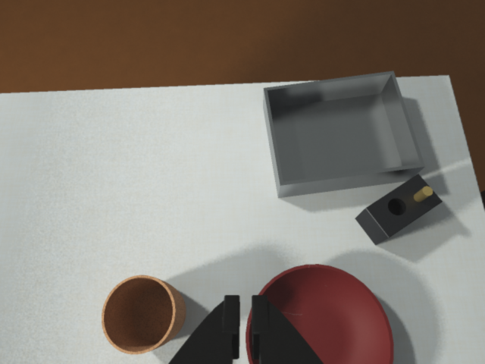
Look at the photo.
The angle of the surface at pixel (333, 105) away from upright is 90°.
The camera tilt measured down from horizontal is 70°.
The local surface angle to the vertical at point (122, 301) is 2°.
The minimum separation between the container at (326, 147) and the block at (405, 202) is 0.6 cm.
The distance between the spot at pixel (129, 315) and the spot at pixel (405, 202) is 28.4 cm.
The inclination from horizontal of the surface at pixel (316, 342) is 0°.
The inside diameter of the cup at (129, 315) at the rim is 5.7 cm.
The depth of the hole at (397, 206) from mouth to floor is 2.2 cm.
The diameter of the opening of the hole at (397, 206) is 1.7 cm.
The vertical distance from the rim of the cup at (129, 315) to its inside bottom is 6.0 cm.
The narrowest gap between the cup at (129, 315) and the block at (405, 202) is 19.1 cm.
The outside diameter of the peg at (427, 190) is 0.9 cm.
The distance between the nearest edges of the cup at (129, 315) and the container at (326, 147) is 13.8 cm.
